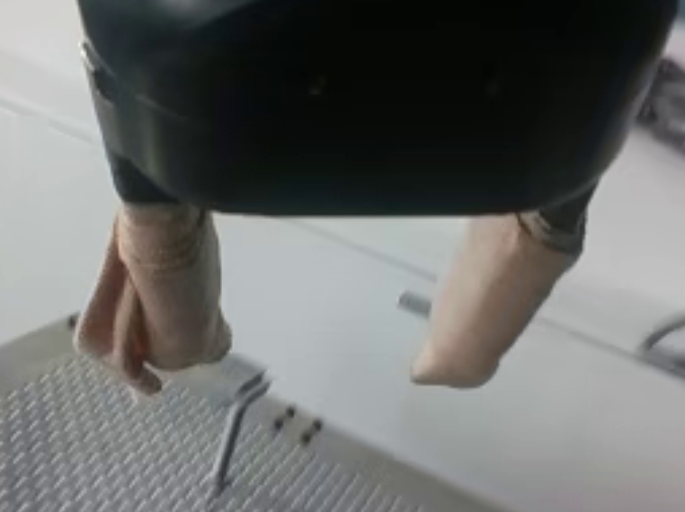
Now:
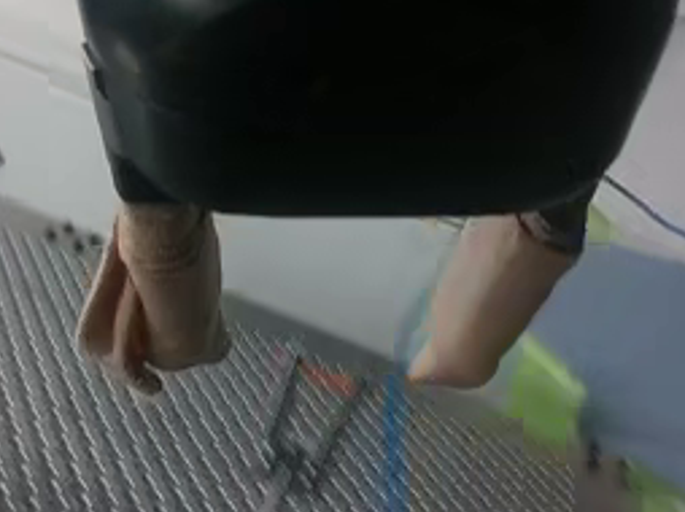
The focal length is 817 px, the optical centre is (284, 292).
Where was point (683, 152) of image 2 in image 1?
out of view
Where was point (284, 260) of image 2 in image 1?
[462, 391]
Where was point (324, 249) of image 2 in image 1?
[507, 382]
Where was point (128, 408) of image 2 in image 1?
out of view
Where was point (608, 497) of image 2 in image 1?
out of view
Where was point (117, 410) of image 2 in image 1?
out of view
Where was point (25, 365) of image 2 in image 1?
out of view
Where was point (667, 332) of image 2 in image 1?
out of view
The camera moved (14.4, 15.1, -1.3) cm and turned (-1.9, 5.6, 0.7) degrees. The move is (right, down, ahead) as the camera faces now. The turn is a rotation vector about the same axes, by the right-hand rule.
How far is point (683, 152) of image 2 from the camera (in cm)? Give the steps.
Match in image 1: out of view, so can't triangulate
Depth ≈ 111.7 cm
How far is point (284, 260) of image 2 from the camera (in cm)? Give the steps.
Match in image 1: (462, 391)
Lens distortion: small
With the camera's turn undone = (462, 391) rotated by (1.9, -5.6, -0.7) degrees = (380, 361)
Disparity in y = 361 - 260 = 101 px
Pixels from centre = 361 - 292 = 69 px
Depth = (focal length * move down - pixels from centre * move ahead) / disparity = (817 * 15.1 - 69 * (-1.3)) / 101 = (12336.7 - (-89.7)) / 101 = 12426.4 / 101 = 123.0 cm
